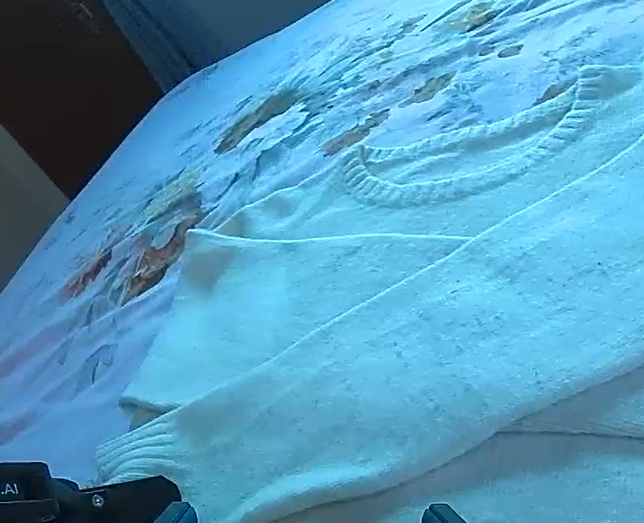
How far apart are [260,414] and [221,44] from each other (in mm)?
1962

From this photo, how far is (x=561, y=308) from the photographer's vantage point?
0.209m

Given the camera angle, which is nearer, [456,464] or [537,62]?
[456,464]

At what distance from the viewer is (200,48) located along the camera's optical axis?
6.553ft

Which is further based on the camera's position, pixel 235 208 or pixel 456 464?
pixel 235 208

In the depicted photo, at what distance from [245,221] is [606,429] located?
319 mm

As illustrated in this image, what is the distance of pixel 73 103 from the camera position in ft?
7.759

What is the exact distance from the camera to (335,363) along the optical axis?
256mm

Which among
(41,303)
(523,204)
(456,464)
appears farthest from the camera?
(41,303)

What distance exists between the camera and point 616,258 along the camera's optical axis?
215 millimetres

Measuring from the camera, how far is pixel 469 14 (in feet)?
1.870

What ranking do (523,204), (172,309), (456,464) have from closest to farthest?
(456,464) < (523,204) < (172,309)

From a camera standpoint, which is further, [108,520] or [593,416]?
[108,520]

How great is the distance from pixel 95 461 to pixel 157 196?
1.404ft

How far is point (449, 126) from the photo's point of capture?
0.400m

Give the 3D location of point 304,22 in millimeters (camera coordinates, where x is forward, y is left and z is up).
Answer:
(1151, 31, 468)

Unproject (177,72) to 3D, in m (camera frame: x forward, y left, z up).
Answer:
(1.991, 0.475, 0.646)

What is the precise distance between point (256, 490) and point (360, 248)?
0.145m

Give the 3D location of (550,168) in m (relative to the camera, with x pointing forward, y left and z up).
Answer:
(0.297, -0.113, 0.050)

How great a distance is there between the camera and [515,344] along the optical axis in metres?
0.208

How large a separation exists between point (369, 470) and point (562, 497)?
0.070 meters

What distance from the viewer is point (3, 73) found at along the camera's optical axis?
7.731 ft

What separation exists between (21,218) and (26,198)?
0.098 m
